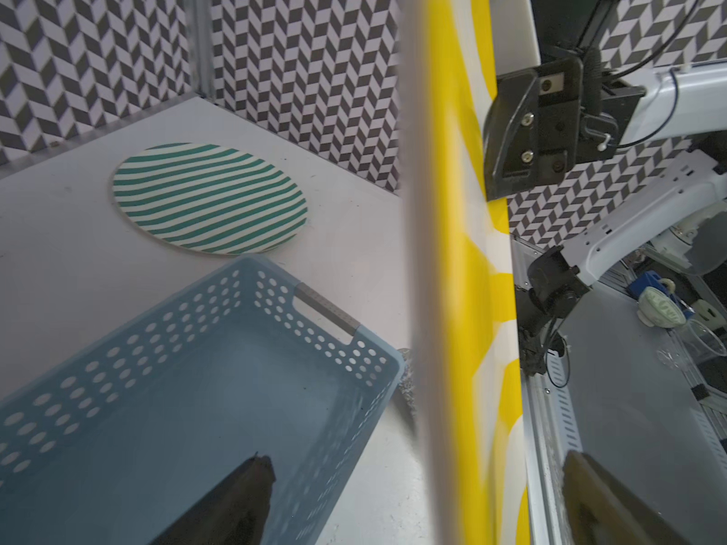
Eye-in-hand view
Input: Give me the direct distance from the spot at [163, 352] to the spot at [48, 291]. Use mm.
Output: about 152 mm
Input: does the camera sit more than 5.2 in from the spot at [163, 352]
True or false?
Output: true
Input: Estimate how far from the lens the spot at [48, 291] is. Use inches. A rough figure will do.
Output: about 14 in
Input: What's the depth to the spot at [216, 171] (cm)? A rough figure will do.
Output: about 55 cm
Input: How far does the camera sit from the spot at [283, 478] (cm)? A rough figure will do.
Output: about 29 cm
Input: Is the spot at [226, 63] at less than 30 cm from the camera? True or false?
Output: false
